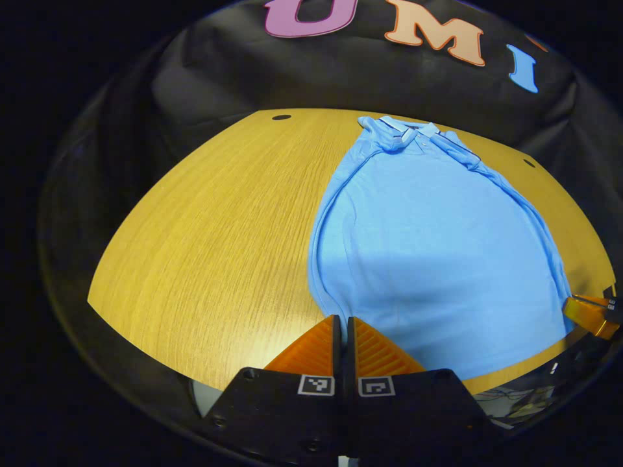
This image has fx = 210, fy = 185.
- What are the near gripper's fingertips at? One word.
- Shirt
- the depth at the point at x=442, y=162? Tell me briefly.
- Estimated at 295 mm.
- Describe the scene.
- A light blue shirt lies spread out on a wood-grain tabletop, with a dark backdrop behind it bearing colourful letters. A gripper with orange fingers reaches in from the bottom, its fingertips at the shirt's edge. Another orange gripper tip is visible at the right, by the shirt's lower right side.
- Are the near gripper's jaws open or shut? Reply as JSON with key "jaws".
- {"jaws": "shut"}
